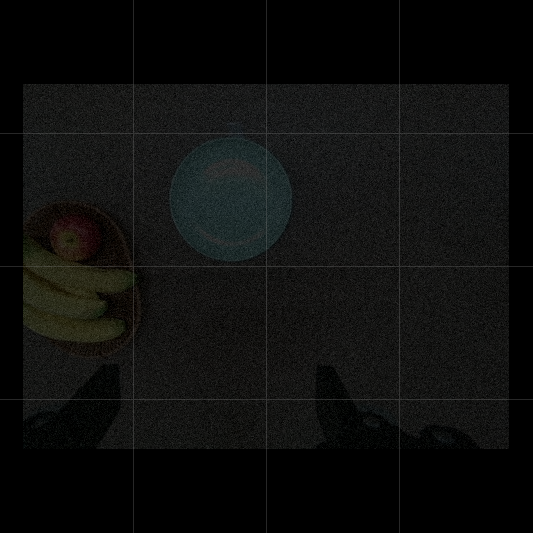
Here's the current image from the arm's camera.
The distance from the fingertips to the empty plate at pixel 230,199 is 16.2 in.
